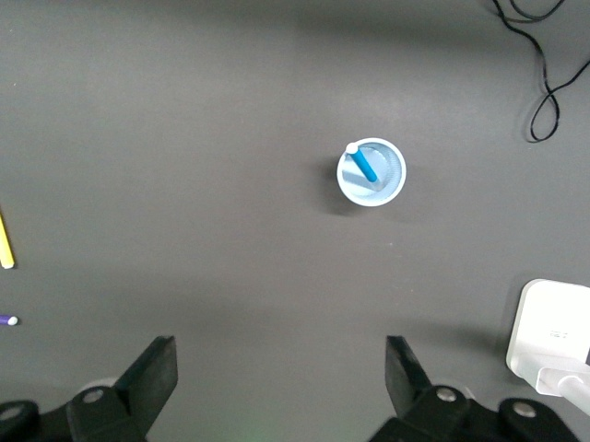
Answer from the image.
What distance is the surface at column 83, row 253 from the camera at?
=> about 60.3 cm
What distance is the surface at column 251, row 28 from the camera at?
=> about 54.7 cm
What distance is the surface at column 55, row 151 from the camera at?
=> about 58.3 cm
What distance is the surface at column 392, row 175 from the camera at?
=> about 51.0 cm
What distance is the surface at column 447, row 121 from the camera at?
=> about 55.2 cm
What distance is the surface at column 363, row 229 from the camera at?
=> about 57.9 cm
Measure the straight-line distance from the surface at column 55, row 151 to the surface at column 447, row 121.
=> about 63.4 cm
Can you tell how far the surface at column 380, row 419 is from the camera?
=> about 61.9 cm
